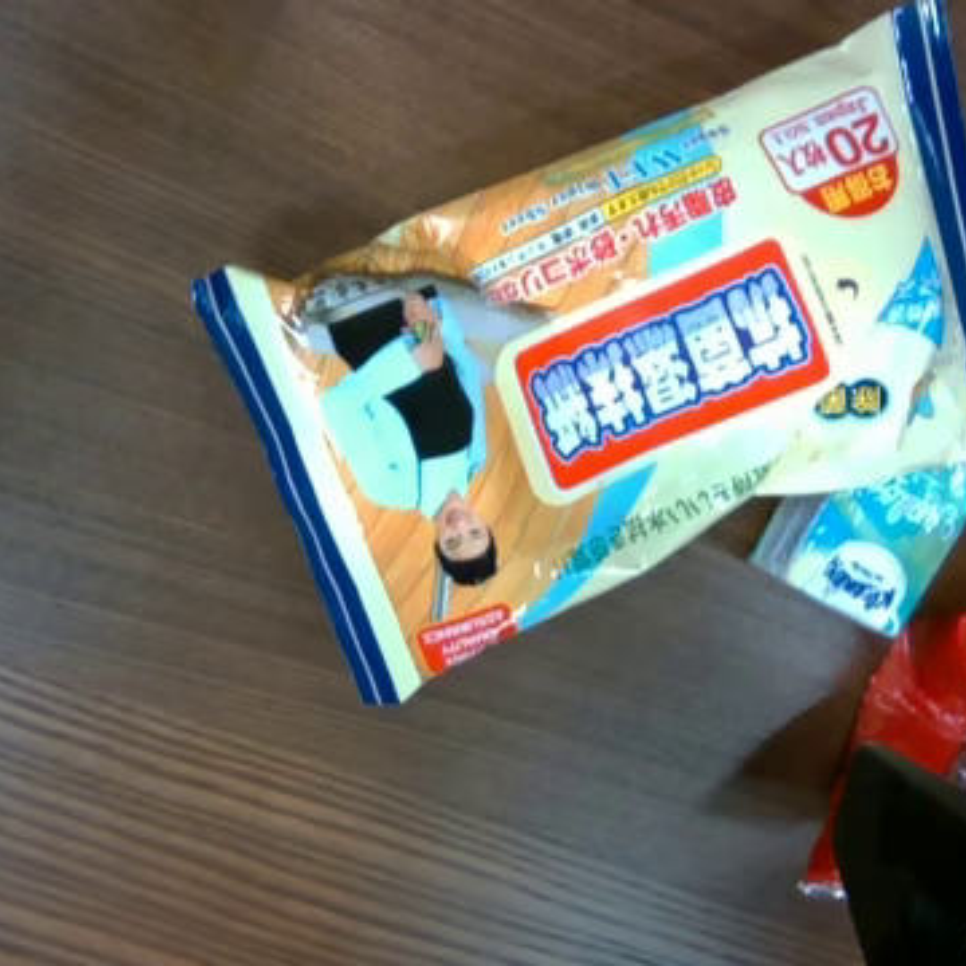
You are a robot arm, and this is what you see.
Compared with the jaws, the packet located at column 677, row 331 is off to the right.
The remaining forward travel before the fingers are even with the packet located at column 677, row 331 is one hundred sixty-seven millimetres.
In the eye-in-hand camera, the up/down gap between the gripper's aim and the packet located at column 677, row 331 is four millimetres up.
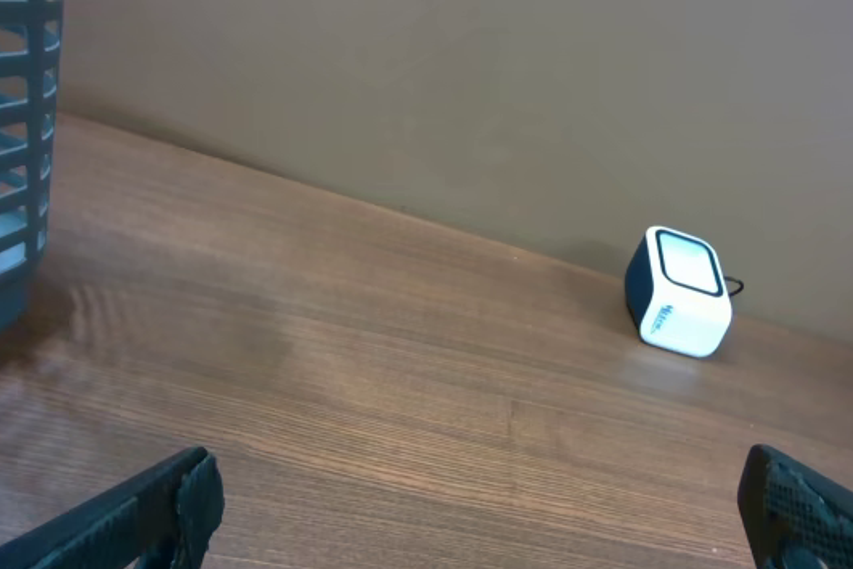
Compared with the jaws, the basket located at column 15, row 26 is off to the left.
The remaining forward travel before the fingers are even with the basket is one hundred eighty-six millimetres.
In the eye-in-hand camera, the up/down gap between the gripper's aim and the basket is seventy-seven millimetres up.
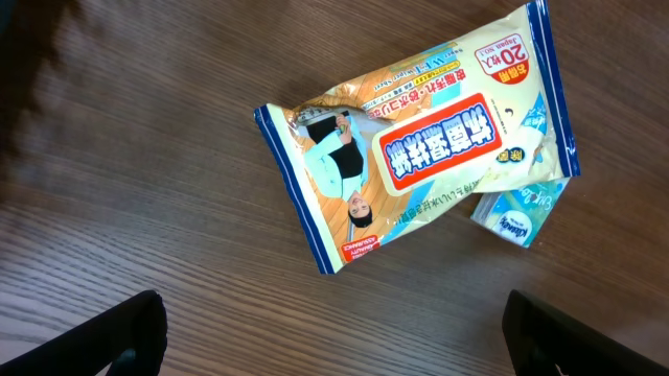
Compared with the jaws, the packet located at column 442, row 128 is off to the right.
The remaining forward travel before the fingers are even with the packet located at column 442, row 128 is one hundred sixty-seven millimetres.
In the eye-in-hand camera, the up/down gap between the gripper's aim and the packet located at column 442, row 128 is four millimetres up.
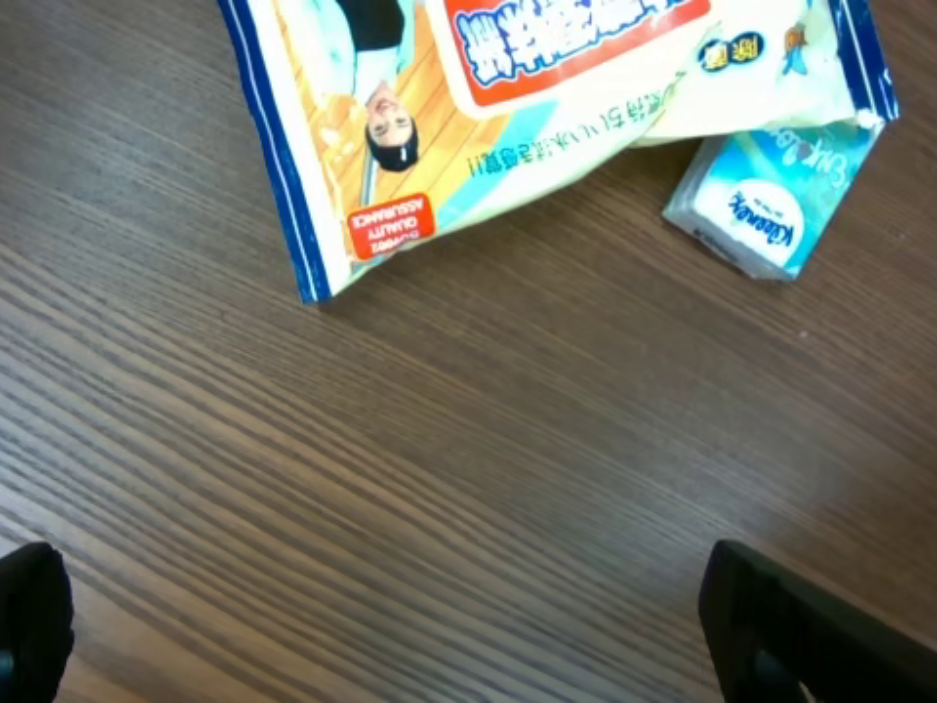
Compared with the jaws, the packet located at column 444, row 106 is off to the right.
The remaining forward travel before the fingers are even with the packet located at column 444, row 106 is one hundred fifty-four millimetres.
In the eye-in-hand camera, the up/down gap between the gripper's aim and the packet located at column 444, row 106 is fifty-three millimetres up.
